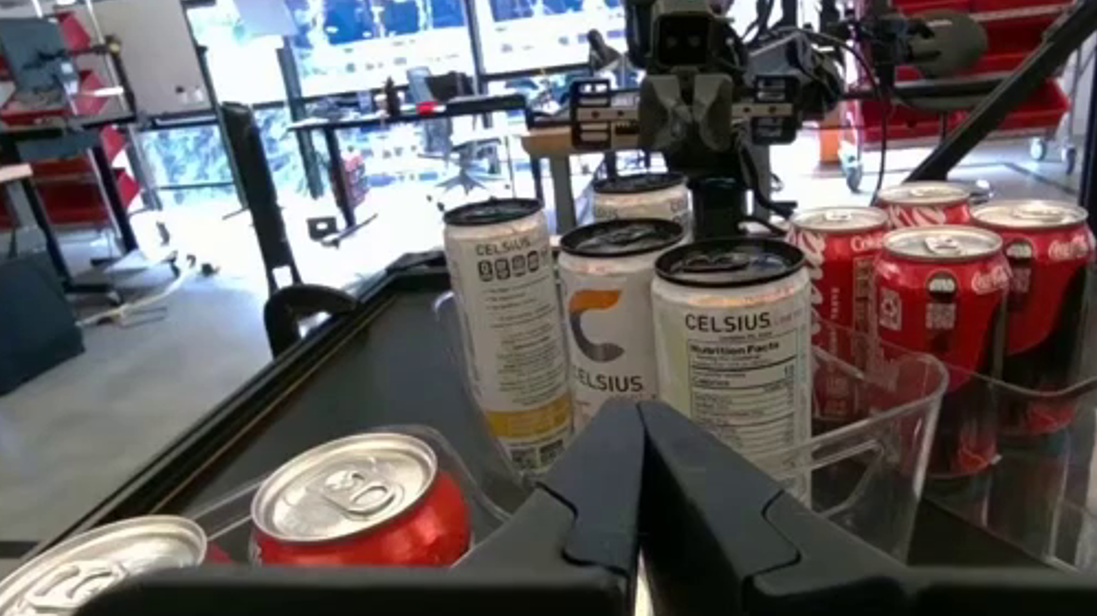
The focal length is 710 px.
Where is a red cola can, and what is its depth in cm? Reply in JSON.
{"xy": [944, 269], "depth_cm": 35.5}
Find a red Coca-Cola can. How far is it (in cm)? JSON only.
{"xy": [361, 504], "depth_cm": 23.1}
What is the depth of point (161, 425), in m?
2.431
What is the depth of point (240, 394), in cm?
56.5
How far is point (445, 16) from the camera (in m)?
4.138
